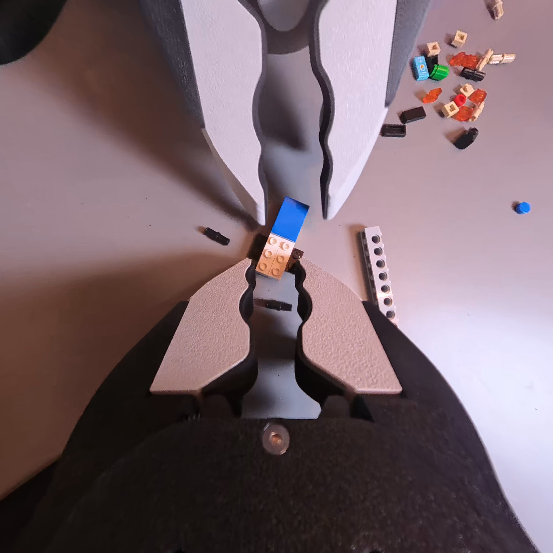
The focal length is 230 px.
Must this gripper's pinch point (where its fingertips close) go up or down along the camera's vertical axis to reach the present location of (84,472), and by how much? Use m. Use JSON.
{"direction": "down", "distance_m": 0.049}

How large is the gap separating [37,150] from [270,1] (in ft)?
0.534

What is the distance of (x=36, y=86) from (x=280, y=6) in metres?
0.169

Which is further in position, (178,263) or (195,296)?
(178,263)

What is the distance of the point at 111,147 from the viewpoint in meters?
0.152

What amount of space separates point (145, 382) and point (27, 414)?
135 mm

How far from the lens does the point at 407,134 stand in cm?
16.5

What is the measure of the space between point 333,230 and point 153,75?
0.162m

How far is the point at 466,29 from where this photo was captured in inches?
6.93

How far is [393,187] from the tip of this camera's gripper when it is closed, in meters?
0.099

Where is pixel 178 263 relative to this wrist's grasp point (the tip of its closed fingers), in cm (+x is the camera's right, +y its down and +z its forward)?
(-6.2, 0.0, 0.3)

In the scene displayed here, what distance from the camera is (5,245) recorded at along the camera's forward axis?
14.1cm

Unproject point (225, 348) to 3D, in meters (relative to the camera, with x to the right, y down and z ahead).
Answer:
(-0.016, 0.023, 0.075)

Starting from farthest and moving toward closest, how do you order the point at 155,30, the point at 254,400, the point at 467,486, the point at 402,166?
the point at 402,166 > the point at 254,400 > the point at 155,30 > the point at 467,486

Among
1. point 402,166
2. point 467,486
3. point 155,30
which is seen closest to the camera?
point 467,486

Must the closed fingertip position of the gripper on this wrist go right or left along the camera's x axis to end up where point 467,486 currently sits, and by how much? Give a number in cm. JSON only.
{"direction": "right", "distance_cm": 3.8}

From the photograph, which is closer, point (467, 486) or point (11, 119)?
point (467, 486)

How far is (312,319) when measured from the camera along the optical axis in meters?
0.086

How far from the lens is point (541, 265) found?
0.161 metres

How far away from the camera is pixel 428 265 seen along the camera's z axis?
0.157 m

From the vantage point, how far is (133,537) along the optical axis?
3.8 cm

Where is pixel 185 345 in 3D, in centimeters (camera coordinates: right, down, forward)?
(-3.0, 2.2, 7.6)

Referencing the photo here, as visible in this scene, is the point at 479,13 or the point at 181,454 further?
the point at 479,13

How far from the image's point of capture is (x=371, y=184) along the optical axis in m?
0.160

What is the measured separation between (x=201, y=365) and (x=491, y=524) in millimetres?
69

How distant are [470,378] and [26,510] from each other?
0.257 meters

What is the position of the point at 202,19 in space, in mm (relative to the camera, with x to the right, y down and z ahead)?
(-25, -89, 80)
